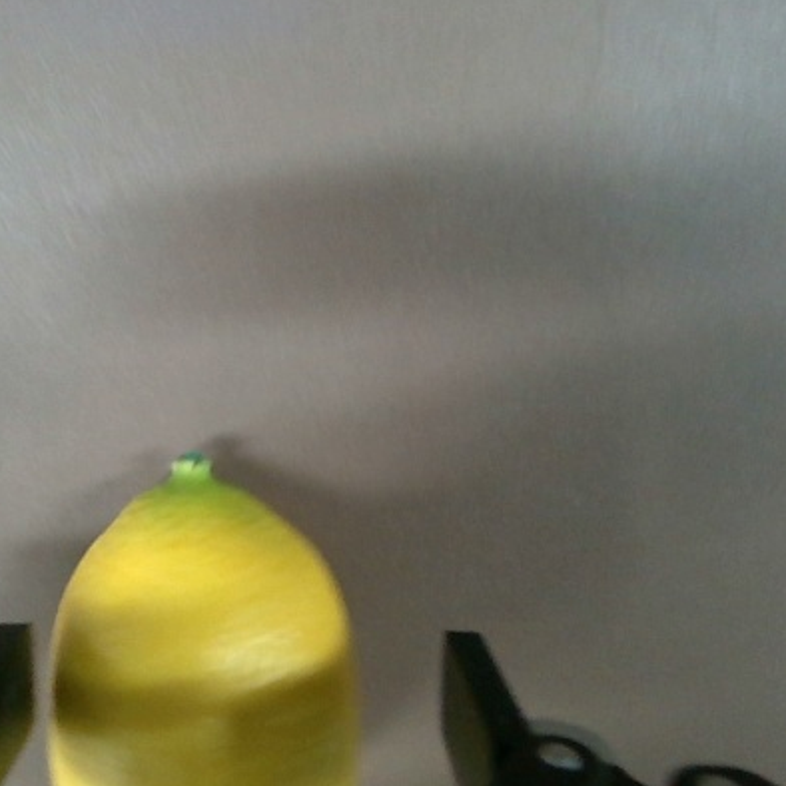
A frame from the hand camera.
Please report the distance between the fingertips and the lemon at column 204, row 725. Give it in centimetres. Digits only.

2.6

